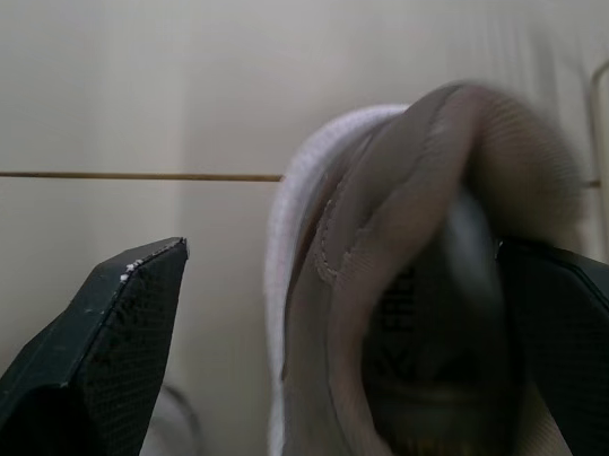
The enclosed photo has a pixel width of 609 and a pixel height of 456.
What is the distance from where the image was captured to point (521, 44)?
21.5cm

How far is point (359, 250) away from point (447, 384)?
0.107ft

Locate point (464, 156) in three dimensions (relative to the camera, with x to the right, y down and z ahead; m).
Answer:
(0.029, -0.013, 0.081)

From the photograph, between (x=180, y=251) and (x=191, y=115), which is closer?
(x=180, y=251)

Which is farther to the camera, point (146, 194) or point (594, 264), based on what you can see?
point (146, 194)

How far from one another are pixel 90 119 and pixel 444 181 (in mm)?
187

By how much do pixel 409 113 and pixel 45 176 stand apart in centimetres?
18.5

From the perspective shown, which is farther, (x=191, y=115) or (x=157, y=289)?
(x=191, y=115)

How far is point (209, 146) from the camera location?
20.5cm

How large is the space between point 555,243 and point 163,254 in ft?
0.255

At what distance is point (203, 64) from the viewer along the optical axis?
21.2cm

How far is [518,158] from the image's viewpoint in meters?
0.084

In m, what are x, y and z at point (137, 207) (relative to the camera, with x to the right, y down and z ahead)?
(-0.075, -0.009, 0.200)

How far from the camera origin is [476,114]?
79 mm

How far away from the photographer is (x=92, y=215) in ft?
0.655

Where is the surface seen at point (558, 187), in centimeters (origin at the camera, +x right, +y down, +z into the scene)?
(4.9, -0.8, 8.5)

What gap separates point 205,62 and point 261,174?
6.4cm

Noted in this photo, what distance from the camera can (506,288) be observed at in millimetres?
98

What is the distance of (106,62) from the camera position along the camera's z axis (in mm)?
213

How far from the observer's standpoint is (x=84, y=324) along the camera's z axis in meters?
0.063
